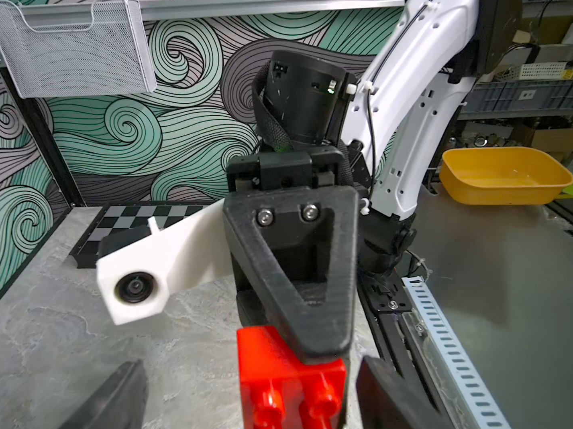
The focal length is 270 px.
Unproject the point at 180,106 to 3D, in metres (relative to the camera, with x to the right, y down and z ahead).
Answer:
(-0.265, -0.250, 0.641)

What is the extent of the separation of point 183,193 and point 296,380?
778 millimetres

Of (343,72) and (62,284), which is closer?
(343,72)

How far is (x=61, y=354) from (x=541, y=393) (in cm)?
72.4

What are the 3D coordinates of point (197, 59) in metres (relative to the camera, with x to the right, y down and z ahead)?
(-0.204, -0.329, 0.593)

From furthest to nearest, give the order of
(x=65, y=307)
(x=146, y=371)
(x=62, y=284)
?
(x=62, y=284) > (x=65, y=307) > (x=146, y=371)

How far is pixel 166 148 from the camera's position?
0.694 m

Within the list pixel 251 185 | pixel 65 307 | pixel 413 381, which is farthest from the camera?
pixel 65 307

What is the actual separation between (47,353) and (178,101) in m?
0.548

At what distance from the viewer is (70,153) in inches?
25.77

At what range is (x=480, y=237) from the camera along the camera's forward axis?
26.11 inches

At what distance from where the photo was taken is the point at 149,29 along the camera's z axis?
0.543 metres

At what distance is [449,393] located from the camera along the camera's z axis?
41.1 cm

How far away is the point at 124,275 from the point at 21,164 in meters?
0.718

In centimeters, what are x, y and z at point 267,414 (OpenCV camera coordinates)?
(-0.5, 4.9, 7.0)

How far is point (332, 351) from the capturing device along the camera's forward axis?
7.0 cm

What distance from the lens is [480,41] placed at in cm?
33.8

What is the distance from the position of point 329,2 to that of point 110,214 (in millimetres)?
648

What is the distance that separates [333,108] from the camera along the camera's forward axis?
0.713 ft

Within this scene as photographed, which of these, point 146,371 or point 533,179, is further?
point 533,179

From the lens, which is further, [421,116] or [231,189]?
[421,116]

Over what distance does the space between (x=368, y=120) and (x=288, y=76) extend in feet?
0.347

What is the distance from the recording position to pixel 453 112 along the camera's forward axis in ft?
1.318
